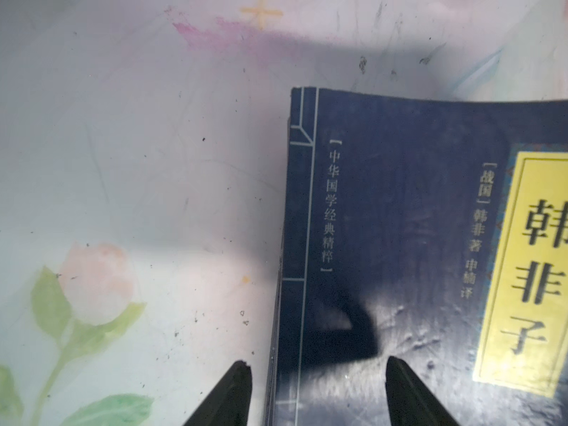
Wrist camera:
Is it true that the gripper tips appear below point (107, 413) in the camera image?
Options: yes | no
no

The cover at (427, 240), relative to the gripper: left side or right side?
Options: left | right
right

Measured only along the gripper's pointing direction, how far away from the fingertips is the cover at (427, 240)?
2.7 cm

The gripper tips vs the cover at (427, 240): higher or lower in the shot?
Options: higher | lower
lower

